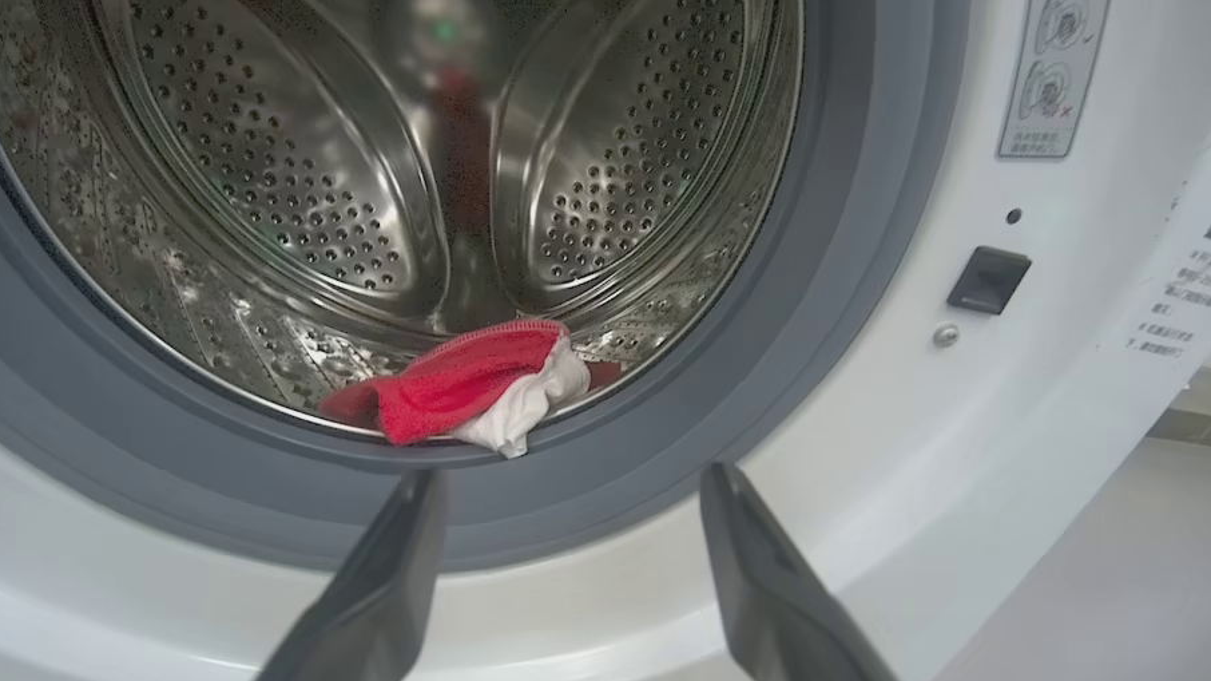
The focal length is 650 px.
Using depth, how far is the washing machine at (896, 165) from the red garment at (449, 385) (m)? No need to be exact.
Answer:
0.20
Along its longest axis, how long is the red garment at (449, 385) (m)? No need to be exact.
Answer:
0.10
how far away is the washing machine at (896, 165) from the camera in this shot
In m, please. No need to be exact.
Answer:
0.19
